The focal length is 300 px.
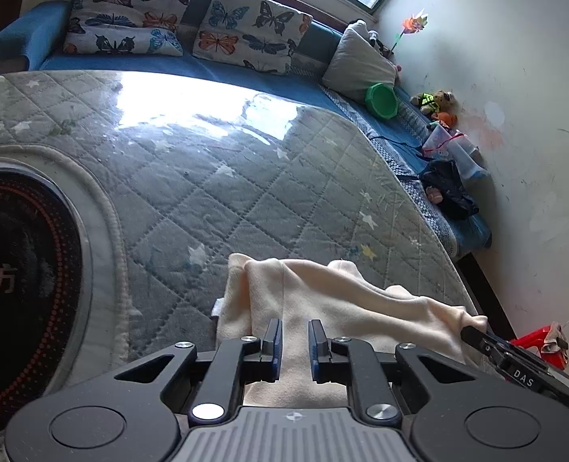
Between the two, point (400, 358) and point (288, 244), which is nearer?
point (400, 358)

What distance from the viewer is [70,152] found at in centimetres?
23.4

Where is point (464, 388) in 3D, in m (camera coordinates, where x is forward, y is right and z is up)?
(0.058, 0.046, -0.039)

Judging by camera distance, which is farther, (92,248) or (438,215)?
(438,215)

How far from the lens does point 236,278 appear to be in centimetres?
21.2

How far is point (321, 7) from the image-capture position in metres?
2.068

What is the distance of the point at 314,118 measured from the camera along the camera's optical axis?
1.701ft

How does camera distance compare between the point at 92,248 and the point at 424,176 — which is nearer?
the point at 92,248

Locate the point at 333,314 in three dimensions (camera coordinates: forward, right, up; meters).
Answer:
(0.226, 0.039, -0.065)

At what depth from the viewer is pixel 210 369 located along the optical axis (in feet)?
0.256

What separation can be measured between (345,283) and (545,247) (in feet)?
6.220

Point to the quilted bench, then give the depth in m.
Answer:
(197,181), 0.286 m

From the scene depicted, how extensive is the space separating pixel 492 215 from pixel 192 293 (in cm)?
205.8

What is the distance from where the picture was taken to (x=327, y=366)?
0.095m

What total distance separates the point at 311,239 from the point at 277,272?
9.6 cm

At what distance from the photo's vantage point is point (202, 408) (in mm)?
59

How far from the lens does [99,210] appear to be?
21.6 cm

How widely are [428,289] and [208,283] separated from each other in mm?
281
